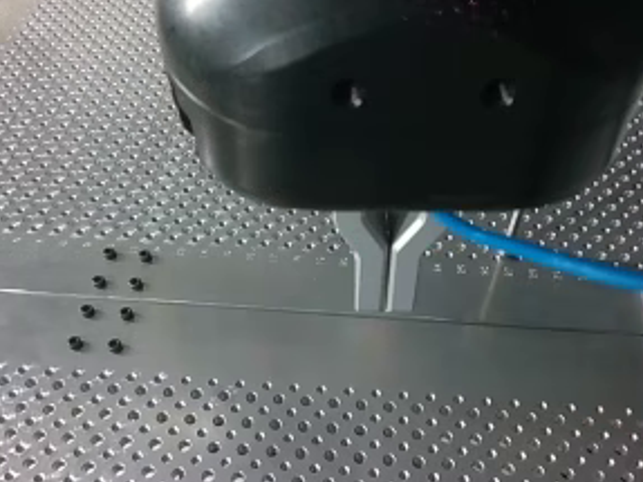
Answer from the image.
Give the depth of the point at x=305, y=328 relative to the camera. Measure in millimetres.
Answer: Approx. 530 mm.
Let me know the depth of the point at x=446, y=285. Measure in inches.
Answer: Approx. 22.0 in.
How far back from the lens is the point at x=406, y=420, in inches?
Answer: Approx. 18.9 in.
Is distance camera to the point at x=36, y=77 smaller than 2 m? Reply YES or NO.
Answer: YES.
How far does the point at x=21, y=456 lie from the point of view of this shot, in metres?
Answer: Approx. 0.458 m.
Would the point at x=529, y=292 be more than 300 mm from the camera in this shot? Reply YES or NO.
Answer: YES.
